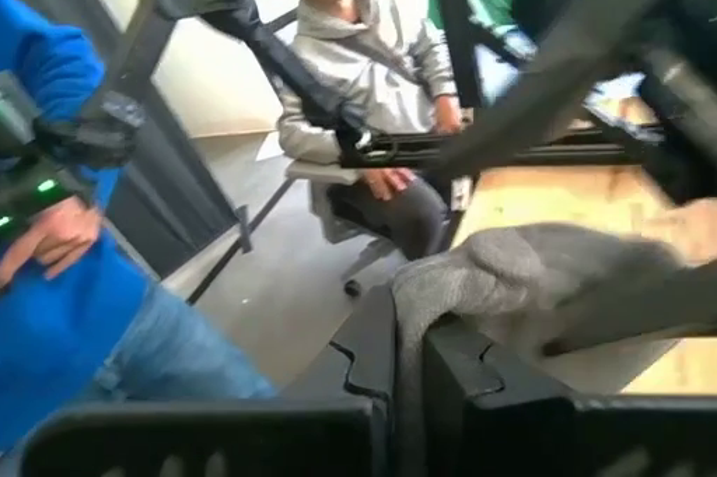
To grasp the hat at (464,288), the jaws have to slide right.
